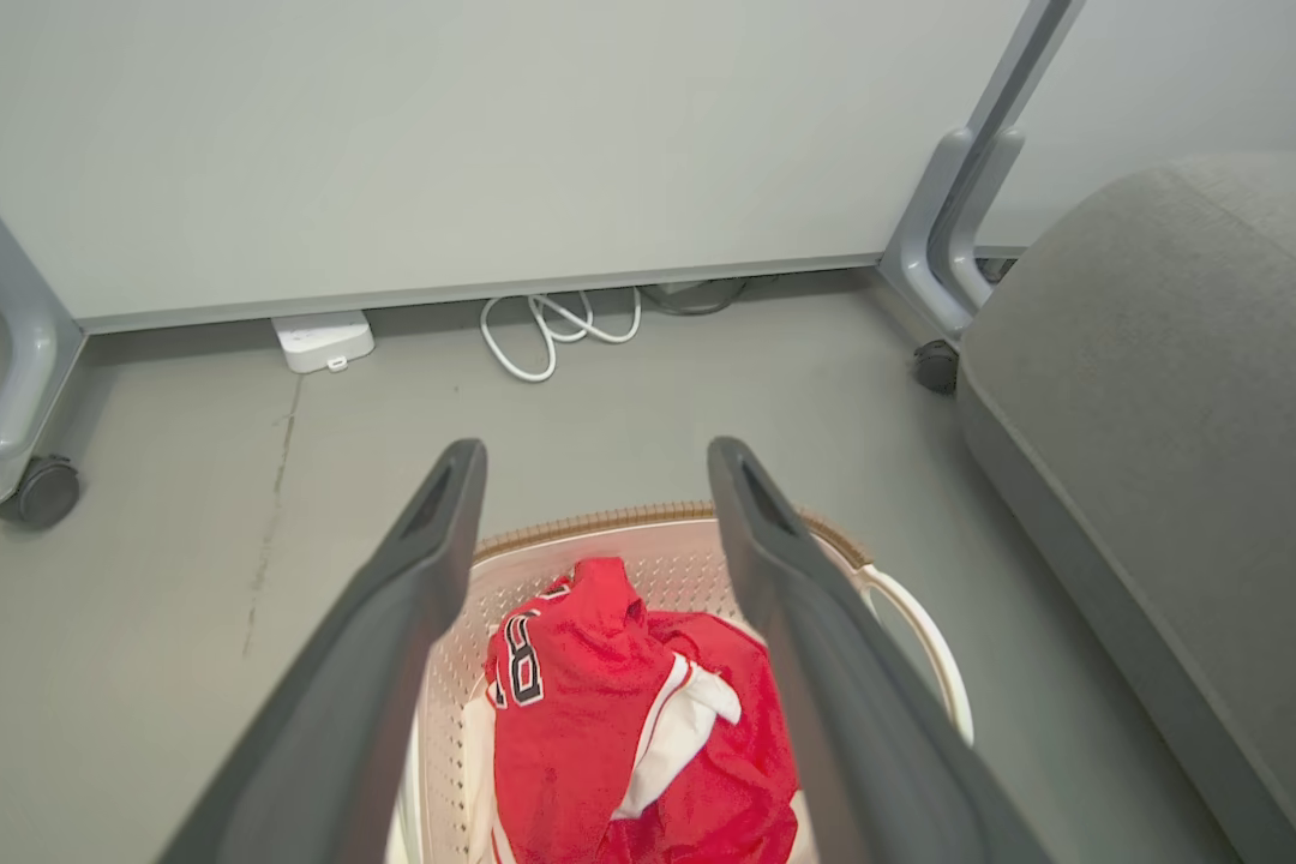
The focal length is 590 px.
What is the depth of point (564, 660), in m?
0.324
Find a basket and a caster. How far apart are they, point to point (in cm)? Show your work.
Basket: pixel (661, 538), depth ~ 39.4 cm
Caster: pixel (43, 499), depth ~ 48.0 cm
Difference across the image ~ 52.0 cm
Depth difference = 48.0 - 39.4 = 8.6 cm
Distance = sqrt(difference across the image**2 + depth difference**2) = sqrt(52.0**2 + 8.6**2) = 52.7 cm
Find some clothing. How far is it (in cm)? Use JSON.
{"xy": [646, 775], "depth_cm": 32.7}
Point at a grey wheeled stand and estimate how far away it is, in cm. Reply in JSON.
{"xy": [929, 265], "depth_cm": 77.0}
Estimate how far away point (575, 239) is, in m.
0.625
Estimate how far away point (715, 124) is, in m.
0.566
